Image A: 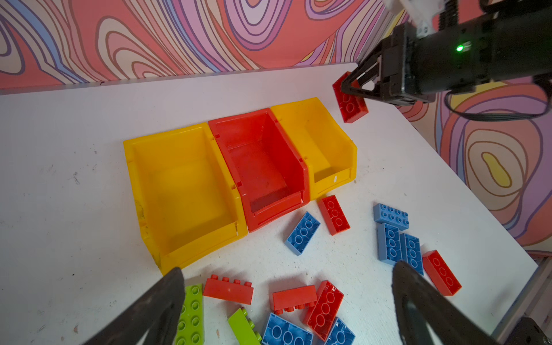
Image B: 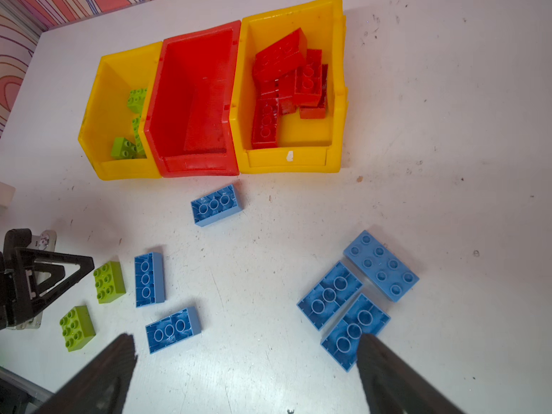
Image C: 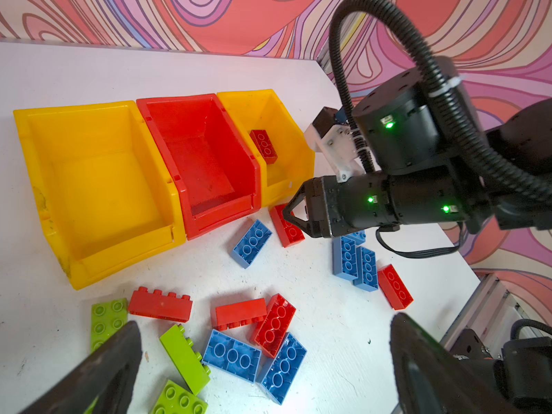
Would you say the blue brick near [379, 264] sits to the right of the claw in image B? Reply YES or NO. YES
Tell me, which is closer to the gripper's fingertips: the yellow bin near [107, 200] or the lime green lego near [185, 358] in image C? lime green lego
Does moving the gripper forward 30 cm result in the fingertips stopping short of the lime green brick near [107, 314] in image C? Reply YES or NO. NO
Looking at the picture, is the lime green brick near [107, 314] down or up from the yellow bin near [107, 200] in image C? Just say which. down
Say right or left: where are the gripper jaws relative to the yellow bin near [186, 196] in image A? right
